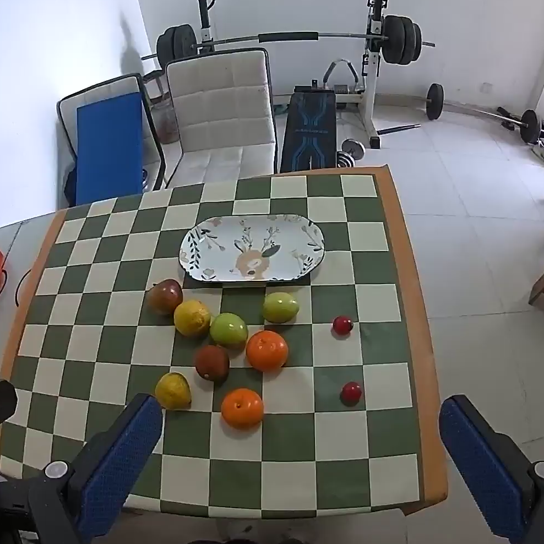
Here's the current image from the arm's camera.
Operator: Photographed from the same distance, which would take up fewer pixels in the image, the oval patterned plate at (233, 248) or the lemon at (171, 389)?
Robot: The lemon.
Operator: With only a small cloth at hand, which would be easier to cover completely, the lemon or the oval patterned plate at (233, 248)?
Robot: The lemon.
